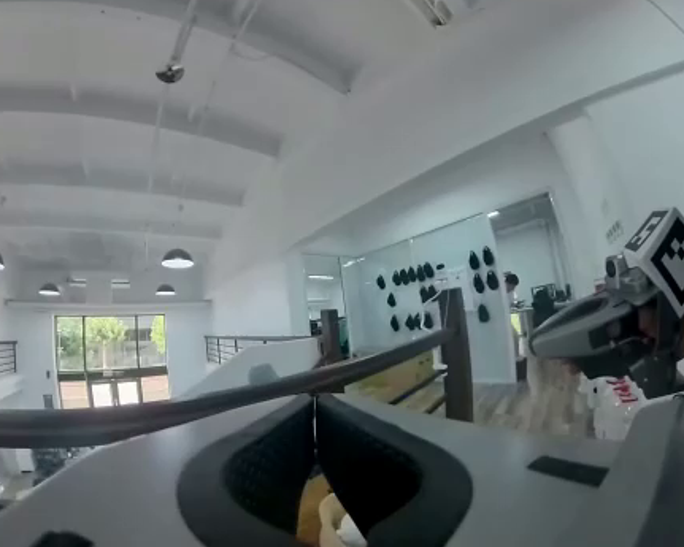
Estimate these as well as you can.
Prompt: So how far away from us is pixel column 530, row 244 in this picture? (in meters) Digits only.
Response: 5.50

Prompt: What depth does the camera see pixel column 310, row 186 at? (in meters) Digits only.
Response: 2.73

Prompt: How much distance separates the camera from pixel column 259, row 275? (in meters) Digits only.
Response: 4.01

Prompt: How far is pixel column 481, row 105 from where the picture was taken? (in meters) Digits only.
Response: 1.38

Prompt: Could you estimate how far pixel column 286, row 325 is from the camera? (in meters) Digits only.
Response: 3.51

